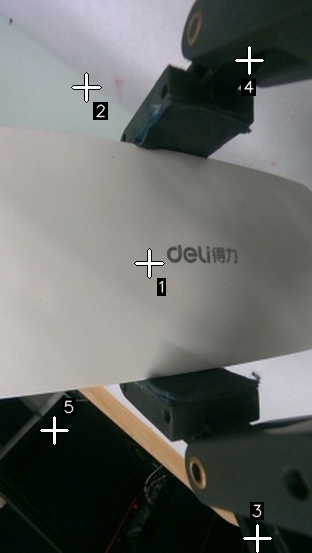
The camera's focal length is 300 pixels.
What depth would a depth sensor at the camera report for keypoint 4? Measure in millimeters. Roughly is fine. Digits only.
66
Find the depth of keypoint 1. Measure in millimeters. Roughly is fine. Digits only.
88
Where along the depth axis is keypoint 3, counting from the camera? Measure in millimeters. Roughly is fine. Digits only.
63
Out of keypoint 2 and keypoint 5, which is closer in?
keypoint 2
